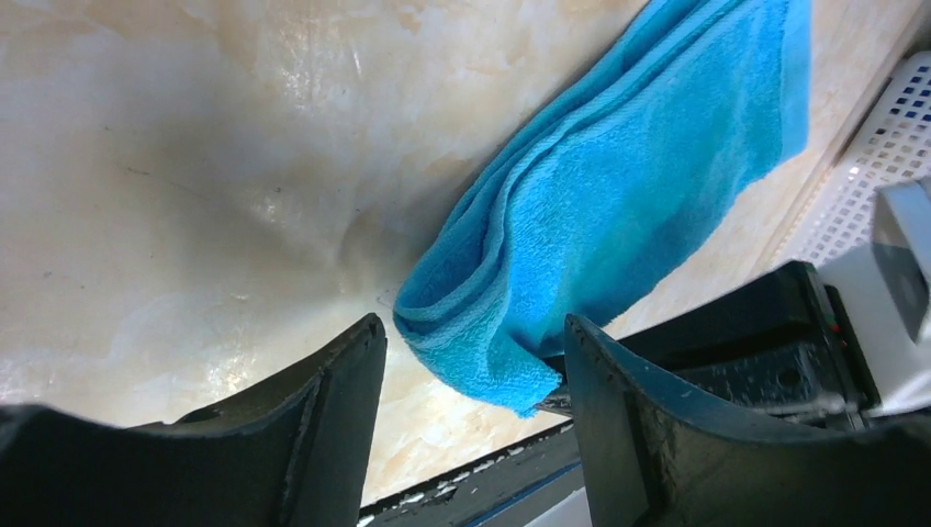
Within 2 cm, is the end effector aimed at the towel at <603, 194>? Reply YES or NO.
NO
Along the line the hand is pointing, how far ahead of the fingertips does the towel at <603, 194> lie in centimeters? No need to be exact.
It's 7 cm.
